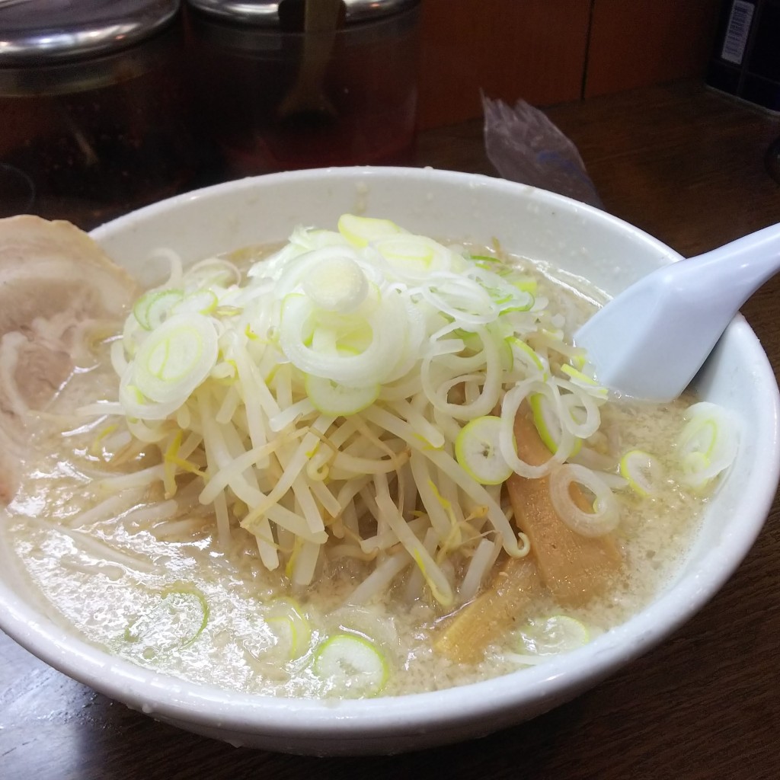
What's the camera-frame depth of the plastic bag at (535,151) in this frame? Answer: 40.6 cm
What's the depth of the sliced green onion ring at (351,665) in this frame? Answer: 22.1 cm
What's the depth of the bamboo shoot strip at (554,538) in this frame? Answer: 23.6 cm
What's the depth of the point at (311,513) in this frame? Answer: 23.9 cm
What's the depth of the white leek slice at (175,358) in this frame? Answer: 25.5 cm
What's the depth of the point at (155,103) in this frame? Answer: 36.2 cm
